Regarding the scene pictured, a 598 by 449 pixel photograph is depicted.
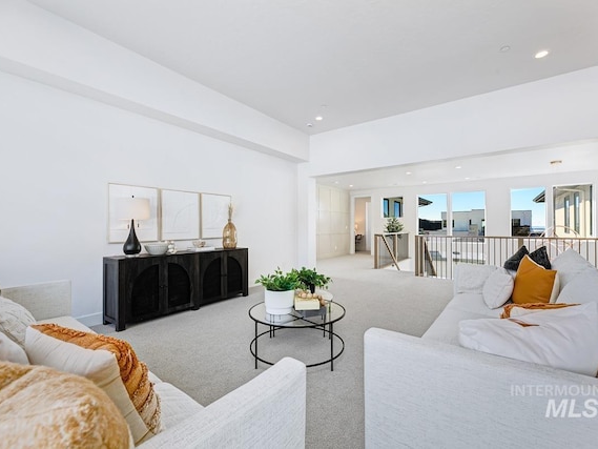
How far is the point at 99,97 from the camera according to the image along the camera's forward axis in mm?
2991

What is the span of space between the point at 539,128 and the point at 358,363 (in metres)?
3.65

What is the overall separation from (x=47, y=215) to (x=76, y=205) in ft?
0.82

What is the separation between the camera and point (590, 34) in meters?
2.57

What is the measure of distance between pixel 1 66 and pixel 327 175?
4409mm

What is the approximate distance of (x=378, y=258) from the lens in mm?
7541

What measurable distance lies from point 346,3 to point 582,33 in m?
2.32

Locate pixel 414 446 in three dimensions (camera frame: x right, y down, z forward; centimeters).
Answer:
(45, 85, 105)

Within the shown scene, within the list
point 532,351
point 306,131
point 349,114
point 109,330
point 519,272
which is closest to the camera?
point 532,351

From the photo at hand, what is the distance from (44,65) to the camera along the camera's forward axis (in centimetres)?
250

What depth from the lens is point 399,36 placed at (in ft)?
8.68

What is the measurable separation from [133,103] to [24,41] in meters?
0.90

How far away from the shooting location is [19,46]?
237cm

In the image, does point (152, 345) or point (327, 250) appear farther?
point (327, 250)

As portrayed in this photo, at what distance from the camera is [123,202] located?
3.07m

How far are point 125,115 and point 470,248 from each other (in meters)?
9.33

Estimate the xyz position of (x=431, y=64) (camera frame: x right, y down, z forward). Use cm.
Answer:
(152, -182, 310)

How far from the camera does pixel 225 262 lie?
4.02 meters

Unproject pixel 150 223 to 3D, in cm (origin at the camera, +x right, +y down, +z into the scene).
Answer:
(-191, -1, 358)

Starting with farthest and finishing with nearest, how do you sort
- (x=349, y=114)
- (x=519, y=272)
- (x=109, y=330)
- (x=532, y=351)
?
(x=349, y=114) → (x=109, y=330) → (x=519, y=272) → (x=532, y=351)

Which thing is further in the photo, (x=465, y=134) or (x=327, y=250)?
(x=327, y=250)

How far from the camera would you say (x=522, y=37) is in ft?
8.60

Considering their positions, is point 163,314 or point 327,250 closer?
point 163,314
